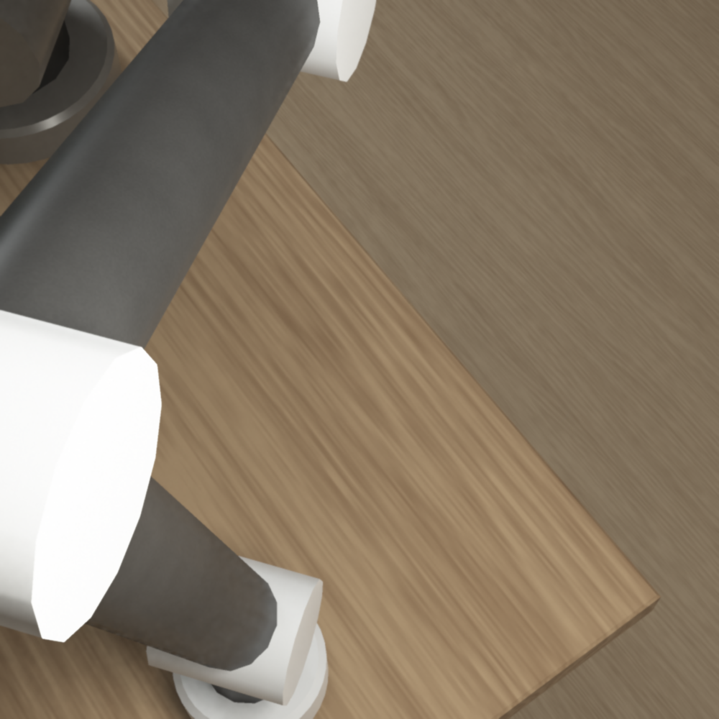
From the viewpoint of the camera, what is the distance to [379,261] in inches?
62.00

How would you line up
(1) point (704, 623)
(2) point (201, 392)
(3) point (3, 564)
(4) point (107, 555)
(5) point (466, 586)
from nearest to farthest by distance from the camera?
(3) point (3, 564), (4) point (107, 555), (5) point (466, 586), (2) point (201, 392), (1) point (704, 623)

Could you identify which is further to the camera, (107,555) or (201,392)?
(201,392)

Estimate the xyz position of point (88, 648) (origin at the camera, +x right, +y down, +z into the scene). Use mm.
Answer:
(-147, 156, 695)

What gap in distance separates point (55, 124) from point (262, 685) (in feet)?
1.368

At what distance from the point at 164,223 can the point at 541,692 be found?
46.4cm

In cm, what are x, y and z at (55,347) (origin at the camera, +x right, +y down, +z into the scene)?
(-5.8, -0.2, 24.4)

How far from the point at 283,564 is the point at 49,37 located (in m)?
0.347

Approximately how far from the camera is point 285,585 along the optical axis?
22.98 inches

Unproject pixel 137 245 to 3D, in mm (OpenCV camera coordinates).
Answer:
(-52, -27, 303)

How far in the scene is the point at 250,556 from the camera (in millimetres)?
718

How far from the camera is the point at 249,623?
19.99 inches

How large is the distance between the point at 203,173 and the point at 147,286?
5.1 centimetres

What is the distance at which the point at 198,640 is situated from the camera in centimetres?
45.4

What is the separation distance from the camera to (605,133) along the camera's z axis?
166.3cm

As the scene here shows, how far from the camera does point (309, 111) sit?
1.687m

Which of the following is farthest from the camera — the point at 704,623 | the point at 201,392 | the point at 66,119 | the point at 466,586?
the point at 704,623

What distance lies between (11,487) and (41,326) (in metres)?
0.040

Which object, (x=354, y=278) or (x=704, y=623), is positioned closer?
(x=354, y=278)

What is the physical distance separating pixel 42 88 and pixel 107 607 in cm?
56.6

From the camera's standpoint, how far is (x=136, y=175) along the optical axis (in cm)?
31.8

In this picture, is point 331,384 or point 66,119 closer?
point 331,384

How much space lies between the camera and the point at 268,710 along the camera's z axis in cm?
64.3
